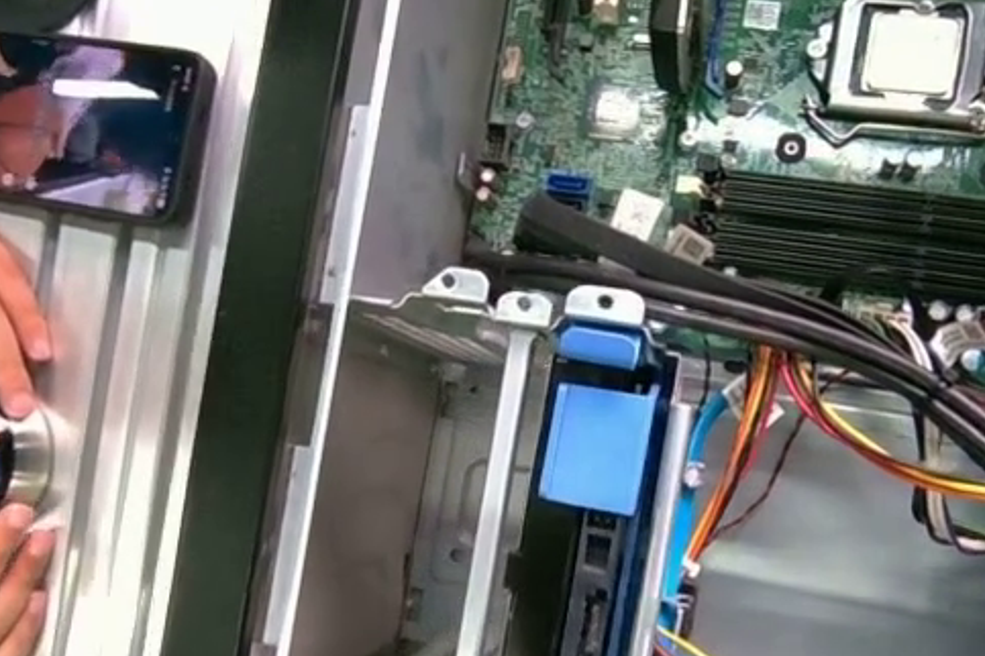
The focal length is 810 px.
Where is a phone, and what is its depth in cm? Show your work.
Pixel: (52, 123)
Endpoints: (38, 204), (64, 37)
Size in the image = sqrt((64 - 38)^2 + (204 - 37)^2) = 169 px
Actual size ≈ 7.8 cm
Depth = focal length * actual size / size in the image = 810 * 7.8 / 169 = 37.4 cm
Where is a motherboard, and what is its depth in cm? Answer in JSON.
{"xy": [922, 123], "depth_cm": 29.9}
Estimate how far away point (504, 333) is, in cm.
20.3
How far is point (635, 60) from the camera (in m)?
0.321
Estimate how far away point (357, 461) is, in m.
0.264
